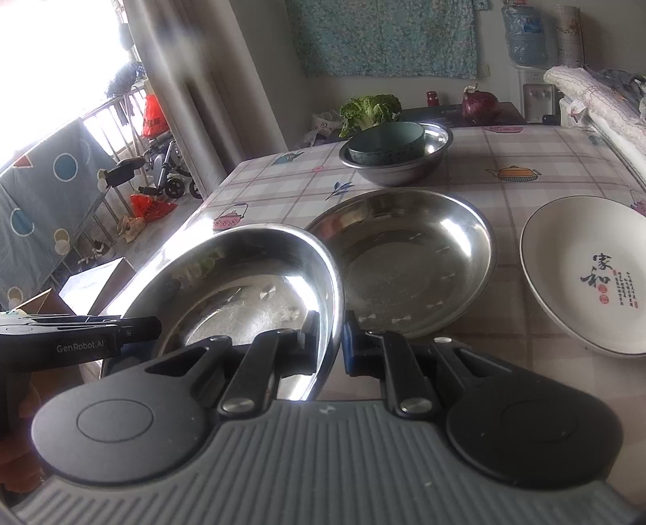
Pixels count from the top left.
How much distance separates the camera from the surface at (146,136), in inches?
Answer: 71.9 in
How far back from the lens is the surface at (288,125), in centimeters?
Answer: 180.5 cm
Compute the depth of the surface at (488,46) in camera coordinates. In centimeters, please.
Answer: 141.8 cm
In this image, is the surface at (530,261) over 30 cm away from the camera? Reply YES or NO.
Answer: NO
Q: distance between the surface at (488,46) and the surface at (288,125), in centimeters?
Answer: 143.4 cm
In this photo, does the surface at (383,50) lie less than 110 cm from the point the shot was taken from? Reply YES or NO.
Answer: NO
